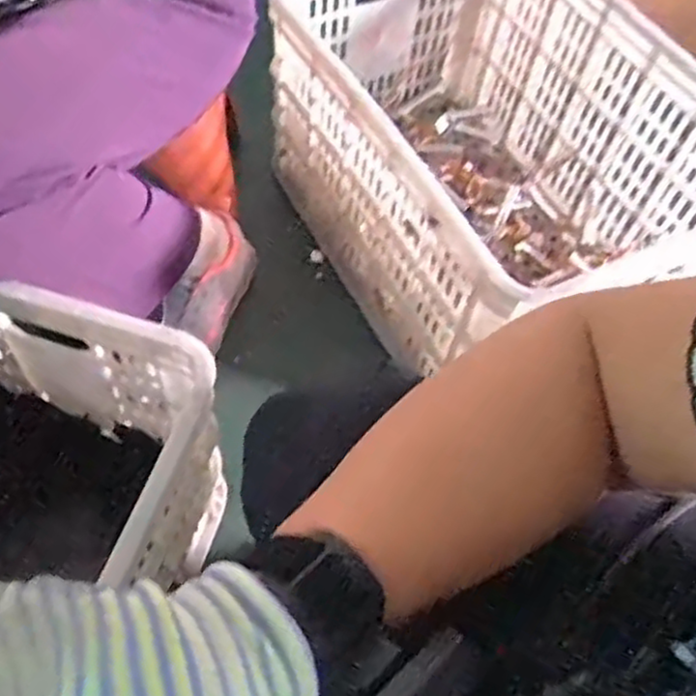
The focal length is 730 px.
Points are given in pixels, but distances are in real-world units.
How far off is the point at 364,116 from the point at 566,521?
1.857ft

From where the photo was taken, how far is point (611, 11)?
948mm

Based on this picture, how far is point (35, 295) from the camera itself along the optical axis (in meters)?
0.594

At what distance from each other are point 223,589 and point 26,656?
0.065m

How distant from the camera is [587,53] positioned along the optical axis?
1003 mm

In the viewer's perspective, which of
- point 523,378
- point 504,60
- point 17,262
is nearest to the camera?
point 523,378

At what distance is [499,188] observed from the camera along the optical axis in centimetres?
111.6

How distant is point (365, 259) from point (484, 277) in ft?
0.922

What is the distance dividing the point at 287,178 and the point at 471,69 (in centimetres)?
38.4

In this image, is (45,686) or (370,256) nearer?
(45,686)

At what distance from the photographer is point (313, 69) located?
2.845ft

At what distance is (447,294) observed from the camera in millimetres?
771

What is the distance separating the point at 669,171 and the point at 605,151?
10.6 cm

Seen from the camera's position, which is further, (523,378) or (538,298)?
(538,298)

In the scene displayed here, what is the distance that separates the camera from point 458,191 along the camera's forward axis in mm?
1118

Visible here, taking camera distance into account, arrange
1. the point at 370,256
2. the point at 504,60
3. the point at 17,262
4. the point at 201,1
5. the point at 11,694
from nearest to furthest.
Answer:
the point at 11,694 < the point at 17,262 < the point at 201,1 < the point at 370,256 < the point at 504,60

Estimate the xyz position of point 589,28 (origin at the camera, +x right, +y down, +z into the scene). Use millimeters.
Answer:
(305, -409, 994)

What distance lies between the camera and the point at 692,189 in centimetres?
91.1

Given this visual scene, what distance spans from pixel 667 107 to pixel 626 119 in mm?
81

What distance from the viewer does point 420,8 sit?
112.6cm

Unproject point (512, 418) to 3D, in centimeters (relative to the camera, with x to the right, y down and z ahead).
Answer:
(7.4, 3.2, 34.4)

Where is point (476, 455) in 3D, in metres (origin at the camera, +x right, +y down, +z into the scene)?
(0.059, 0.051, 0.351)

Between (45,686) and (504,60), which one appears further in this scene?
(504,60)
